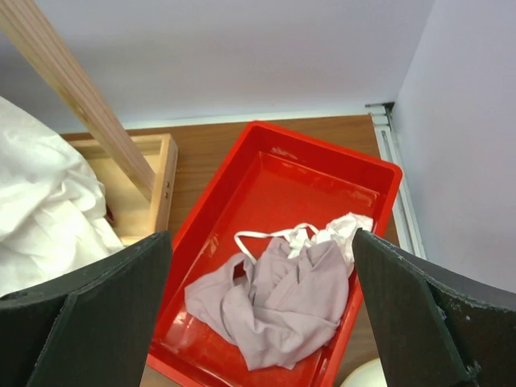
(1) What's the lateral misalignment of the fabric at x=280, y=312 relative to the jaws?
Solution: Maybe 0.023 meters right.
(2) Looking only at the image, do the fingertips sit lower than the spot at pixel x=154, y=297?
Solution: No.
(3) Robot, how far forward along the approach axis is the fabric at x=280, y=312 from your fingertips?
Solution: About 0.077 meters along the axis.
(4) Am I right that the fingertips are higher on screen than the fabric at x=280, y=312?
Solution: Yes.
